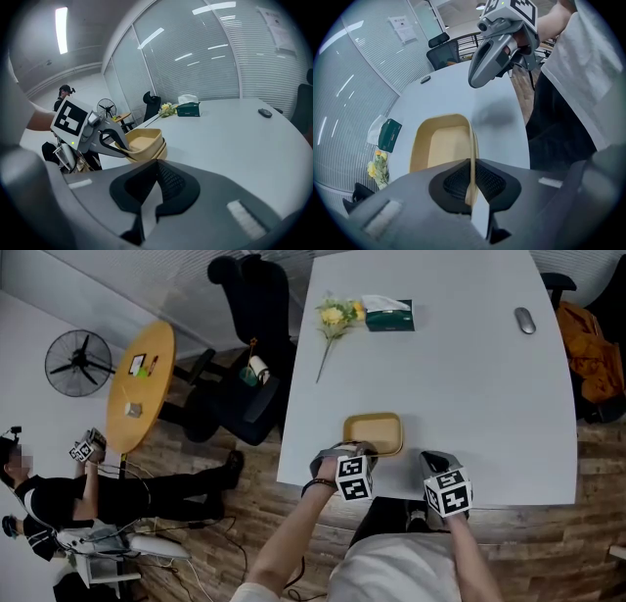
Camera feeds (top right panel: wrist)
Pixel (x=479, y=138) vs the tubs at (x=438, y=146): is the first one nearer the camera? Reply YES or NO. NO
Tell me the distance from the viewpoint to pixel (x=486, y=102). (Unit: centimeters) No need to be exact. 24
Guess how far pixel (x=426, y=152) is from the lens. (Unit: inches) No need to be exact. 6
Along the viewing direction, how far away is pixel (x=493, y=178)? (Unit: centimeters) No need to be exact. 7
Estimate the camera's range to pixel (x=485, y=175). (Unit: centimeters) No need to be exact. 8
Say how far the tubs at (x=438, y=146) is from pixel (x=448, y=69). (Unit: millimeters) 578
